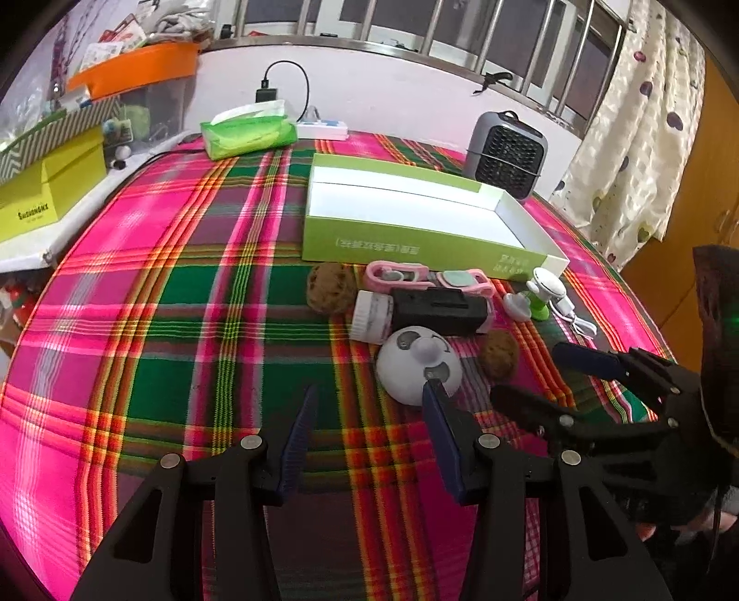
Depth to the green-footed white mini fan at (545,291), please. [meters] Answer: Somewhere near 0.186 m.
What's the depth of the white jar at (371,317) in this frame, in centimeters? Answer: Its depth is about 14.2 cm.
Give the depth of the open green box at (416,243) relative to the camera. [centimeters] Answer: It's 19.1 cm away.
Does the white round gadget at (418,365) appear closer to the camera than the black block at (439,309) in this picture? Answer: yes
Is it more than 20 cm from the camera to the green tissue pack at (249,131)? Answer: yes
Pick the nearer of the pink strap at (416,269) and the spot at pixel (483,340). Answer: The spot at pixel (483,340) is nearer the lens.
